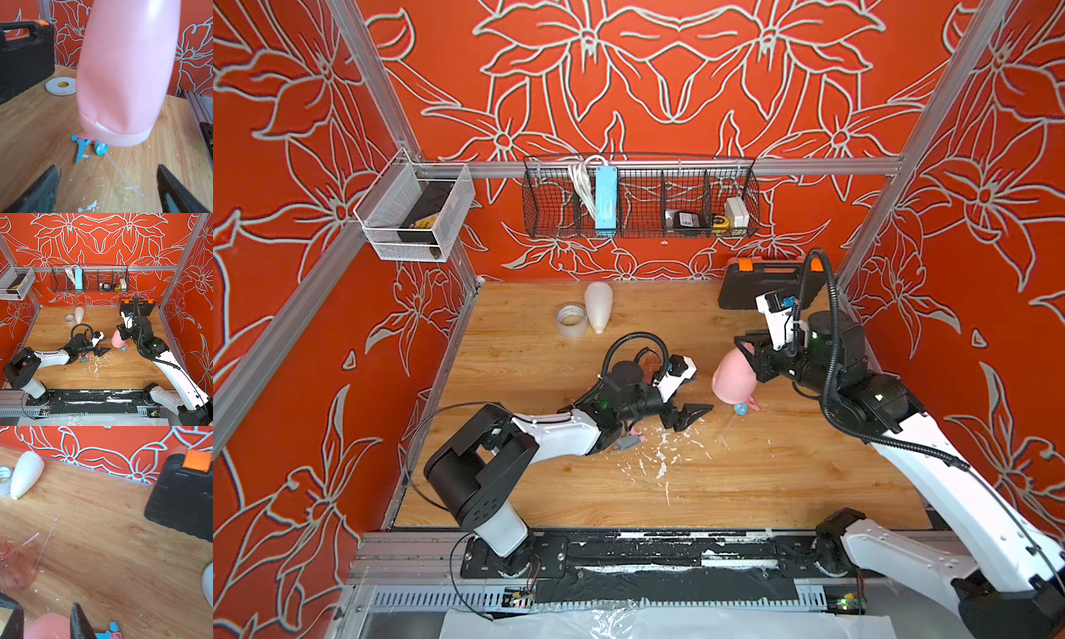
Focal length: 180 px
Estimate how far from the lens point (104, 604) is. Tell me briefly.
Somewhere near 0.398 m.

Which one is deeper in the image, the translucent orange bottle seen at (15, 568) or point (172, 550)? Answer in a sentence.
Point (172, 550) is further.

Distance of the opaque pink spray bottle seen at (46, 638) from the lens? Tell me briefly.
Estimated at 0.213 m.

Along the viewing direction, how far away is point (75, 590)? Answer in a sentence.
It's roughly 0.401 m from the lens.

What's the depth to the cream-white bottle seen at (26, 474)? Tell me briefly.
Close to 0.484 m.

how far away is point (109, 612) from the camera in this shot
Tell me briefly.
0.393 m, roughly.

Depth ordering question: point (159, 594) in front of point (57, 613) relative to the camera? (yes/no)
No.

